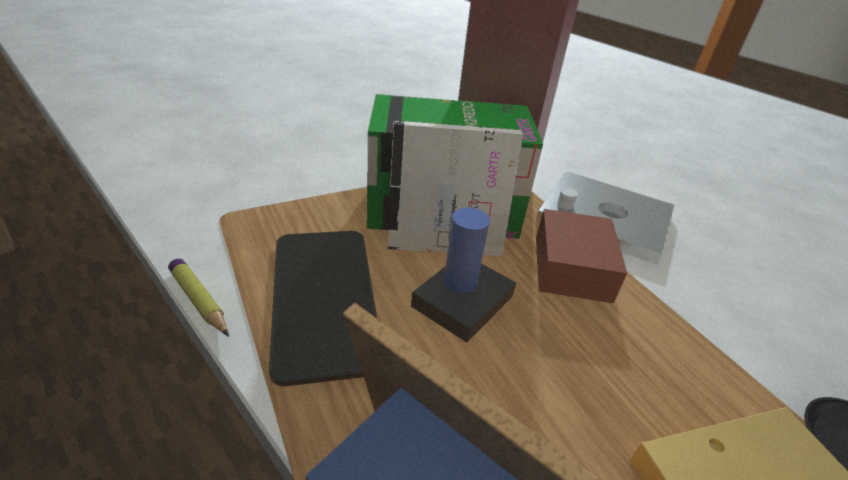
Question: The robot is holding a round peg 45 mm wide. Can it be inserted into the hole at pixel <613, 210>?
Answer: No

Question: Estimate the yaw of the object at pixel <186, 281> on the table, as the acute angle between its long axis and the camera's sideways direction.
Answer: 48°

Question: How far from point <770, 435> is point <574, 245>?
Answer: 169 mm

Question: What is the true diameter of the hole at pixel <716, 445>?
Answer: 8 mm

